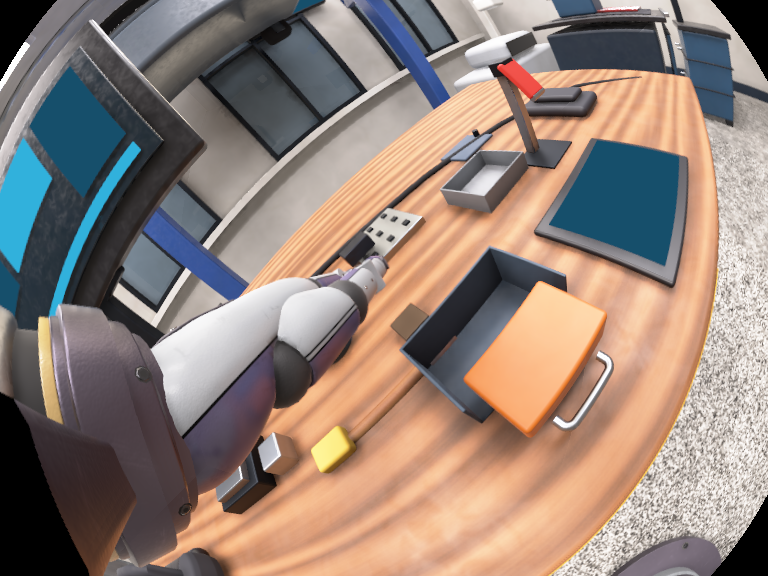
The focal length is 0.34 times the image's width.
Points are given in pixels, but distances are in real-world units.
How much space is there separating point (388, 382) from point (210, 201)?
2.73 m

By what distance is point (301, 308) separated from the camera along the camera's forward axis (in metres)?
0.09

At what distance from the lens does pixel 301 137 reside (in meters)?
2.28

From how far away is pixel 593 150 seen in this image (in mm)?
287

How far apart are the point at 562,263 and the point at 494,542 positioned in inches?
11.29

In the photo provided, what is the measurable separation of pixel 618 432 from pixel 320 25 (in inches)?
142.04

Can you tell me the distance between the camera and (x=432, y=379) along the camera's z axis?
0.20 meters

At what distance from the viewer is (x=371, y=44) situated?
2.18m

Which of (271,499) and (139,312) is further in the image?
(139,312)

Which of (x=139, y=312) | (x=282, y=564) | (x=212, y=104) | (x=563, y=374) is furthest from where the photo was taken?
(x=139, y=312)

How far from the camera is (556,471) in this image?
14.1 centimetres

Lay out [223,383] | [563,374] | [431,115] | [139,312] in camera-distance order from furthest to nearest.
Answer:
[139,312] → [431,115] → [563,374] → [223,383]

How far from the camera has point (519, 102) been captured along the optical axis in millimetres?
317

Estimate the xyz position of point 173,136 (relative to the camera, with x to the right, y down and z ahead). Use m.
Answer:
(-0.564, -0.406, 0.459)

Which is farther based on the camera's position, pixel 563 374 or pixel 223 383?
pixel 563 374

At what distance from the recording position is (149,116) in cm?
39.2

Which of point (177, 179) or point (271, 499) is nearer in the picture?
point (271, 499)

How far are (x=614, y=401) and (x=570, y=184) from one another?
0.29 m

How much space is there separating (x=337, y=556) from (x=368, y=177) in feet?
2.89

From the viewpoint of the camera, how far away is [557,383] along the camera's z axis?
0.14m

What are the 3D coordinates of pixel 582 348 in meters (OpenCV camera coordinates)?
(0.135, 0.041, 0.140)

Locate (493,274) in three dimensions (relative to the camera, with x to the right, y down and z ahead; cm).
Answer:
(12.0, -1.5, 27.1)
